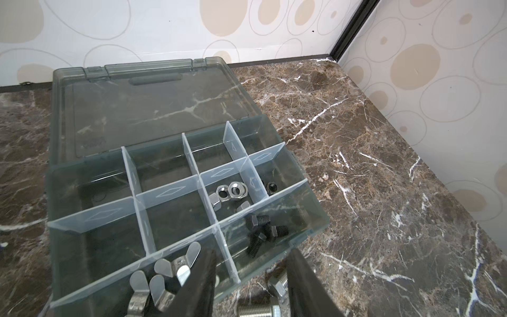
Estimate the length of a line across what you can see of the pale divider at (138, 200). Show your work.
Physical span ≈ 12.3 cm
Edges: (127, 151), (151, 253)
Span in pixels = √((151 − 127)² + (253 − 151)²) = 105 px
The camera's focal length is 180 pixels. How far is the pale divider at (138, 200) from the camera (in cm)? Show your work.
Distance = focal length × physical span ÷ span in pixels = 180 × 12.3 ÷ 105 = 21.1 cm
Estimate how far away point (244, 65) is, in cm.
46.3
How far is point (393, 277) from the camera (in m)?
0.292
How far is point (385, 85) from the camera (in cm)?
54.6
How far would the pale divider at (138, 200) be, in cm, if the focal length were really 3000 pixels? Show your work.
Distance = focal length × physical span ÷ span in pixels = 3000 × 12.3 ÷ 105 = 351.4 cm
